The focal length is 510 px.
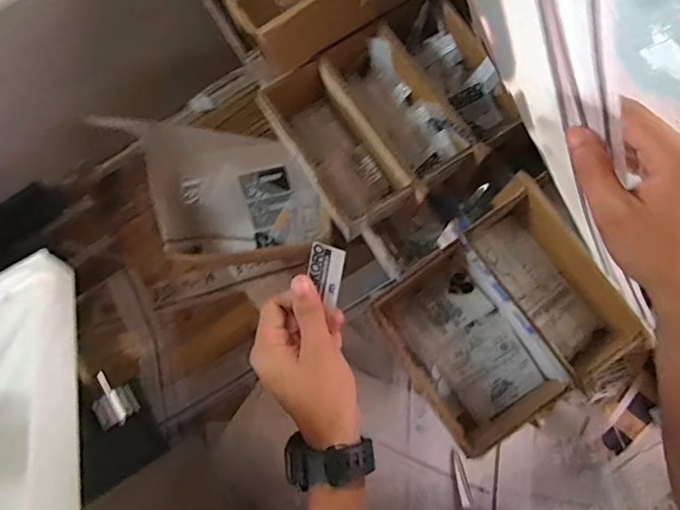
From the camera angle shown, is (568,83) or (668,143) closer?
(668,143)

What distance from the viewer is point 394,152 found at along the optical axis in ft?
1.491

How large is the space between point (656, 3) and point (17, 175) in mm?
795

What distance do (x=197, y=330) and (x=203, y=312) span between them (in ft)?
0.086

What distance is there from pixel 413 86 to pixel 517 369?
27.9 cm

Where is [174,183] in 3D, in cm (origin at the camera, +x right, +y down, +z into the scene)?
(-20.6, -9.0, 64.2)

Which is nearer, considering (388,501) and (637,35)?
(637,35)

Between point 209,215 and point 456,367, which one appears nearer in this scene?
point 456,367

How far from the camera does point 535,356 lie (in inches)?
18.02

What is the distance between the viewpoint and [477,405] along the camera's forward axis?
0.451m

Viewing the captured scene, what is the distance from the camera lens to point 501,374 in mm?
452

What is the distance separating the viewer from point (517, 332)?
0.460 metres

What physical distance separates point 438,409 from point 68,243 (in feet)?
1.894

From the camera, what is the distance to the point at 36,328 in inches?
15.59

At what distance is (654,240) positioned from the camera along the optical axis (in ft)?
0.936

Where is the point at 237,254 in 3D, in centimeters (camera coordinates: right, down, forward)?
(-14.0, -0.1, 69.9)

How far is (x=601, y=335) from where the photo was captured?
0.468m

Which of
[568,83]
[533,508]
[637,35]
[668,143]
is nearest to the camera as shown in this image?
[668,143]

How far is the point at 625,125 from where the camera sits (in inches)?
11.34

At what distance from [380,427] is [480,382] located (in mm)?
242

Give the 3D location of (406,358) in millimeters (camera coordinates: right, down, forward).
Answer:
(55, 86, 418)

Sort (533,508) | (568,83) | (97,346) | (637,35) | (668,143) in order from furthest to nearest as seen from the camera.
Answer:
(97,346), (533,508), (637,35), (568,83), (668,143)

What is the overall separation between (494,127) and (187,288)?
0.456 meters
